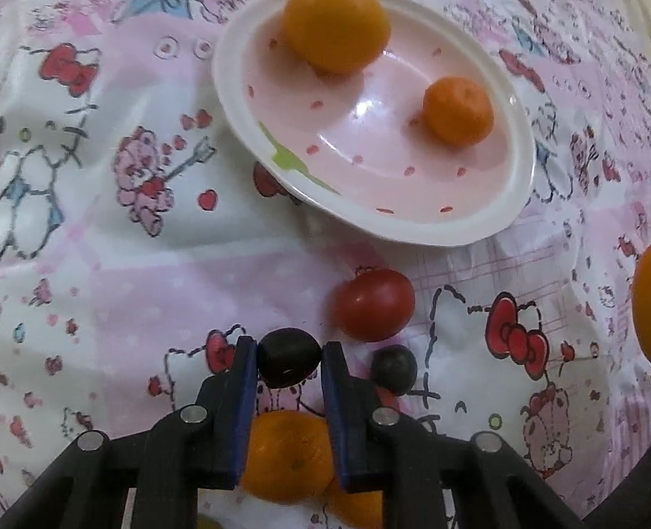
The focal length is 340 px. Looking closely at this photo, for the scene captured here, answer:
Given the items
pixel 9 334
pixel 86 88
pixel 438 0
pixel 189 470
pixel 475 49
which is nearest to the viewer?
pixel 189 470

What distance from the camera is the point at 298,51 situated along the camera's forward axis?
166mm

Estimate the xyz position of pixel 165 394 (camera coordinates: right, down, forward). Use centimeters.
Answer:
(-6.6, 5.5, 12.6)

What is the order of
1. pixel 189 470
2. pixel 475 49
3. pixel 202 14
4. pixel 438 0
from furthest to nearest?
pixel 438 0 → pixel 475 49 → pixel 202 14 → pixel 189 470

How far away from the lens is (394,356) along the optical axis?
158mm

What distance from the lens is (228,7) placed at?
0.565ft

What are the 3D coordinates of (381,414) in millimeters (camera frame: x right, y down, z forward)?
(15, 38, 81)

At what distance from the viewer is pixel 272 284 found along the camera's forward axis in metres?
0.151

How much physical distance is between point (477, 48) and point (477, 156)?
92 mm

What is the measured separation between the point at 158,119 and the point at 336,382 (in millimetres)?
142

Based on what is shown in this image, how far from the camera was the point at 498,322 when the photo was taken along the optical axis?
0.177 metres

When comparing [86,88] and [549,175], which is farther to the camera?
[549,175]

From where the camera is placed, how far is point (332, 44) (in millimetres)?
155

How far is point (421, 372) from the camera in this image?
0.166 meters

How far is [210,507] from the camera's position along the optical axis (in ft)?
0.398

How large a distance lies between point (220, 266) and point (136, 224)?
44 mm

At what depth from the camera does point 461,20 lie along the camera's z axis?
8.66 inches

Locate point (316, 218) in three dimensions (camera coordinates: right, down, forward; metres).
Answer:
(-0.004, -0.022, 0.160)

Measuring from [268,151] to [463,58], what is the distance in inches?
6.93

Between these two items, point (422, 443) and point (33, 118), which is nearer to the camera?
point (422, 443)

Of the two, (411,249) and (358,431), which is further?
(411,249)

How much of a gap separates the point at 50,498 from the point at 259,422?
93 mm

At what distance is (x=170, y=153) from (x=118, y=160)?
0.026m
